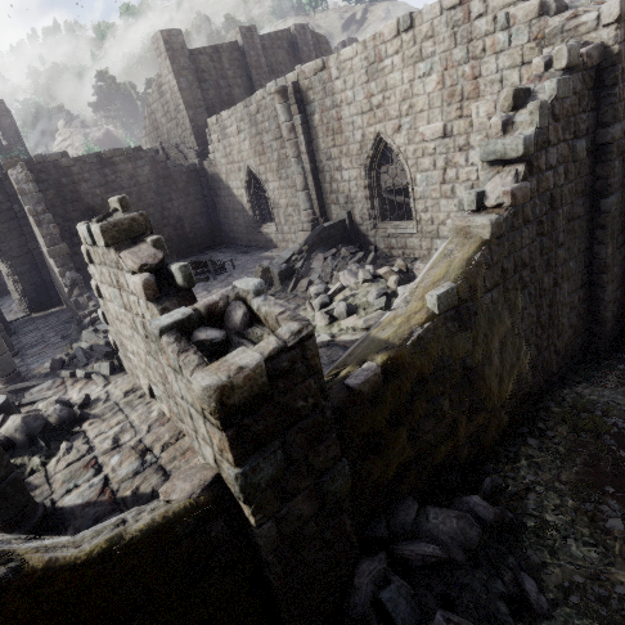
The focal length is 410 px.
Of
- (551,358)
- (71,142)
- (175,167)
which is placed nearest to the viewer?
(551,358)

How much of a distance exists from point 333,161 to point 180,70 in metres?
12.8

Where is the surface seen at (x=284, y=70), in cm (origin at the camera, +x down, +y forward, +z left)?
(-1585, 2632, 185)

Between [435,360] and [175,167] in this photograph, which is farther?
[175,167]

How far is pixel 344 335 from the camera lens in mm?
9932

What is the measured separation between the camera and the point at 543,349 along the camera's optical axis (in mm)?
9308

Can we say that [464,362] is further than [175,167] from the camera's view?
No

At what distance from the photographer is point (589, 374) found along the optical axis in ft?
33.5

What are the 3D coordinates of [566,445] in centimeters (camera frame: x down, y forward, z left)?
(243, 807, -463)

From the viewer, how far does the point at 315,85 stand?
1444cm

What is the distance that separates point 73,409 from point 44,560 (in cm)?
581

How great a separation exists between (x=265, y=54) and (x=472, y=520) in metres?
27.5

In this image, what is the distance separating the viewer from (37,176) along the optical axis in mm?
18608

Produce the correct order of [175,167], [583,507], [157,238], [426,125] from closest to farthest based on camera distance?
[157,238] < [583,507] < [426,125] < [175,167]

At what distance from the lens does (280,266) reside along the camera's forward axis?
1415cm

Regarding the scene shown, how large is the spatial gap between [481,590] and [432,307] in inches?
155

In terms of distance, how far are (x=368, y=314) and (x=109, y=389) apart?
6617mm

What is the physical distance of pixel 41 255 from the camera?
18.9 meters

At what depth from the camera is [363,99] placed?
43.5 feet

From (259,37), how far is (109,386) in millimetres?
23594

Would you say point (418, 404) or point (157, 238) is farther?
point (418, 404)

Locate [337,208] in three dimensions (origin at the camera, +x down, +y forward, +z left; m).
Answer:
(-4.11, 16.25, -0.95)

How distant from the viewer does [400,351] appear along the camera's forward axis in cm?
626
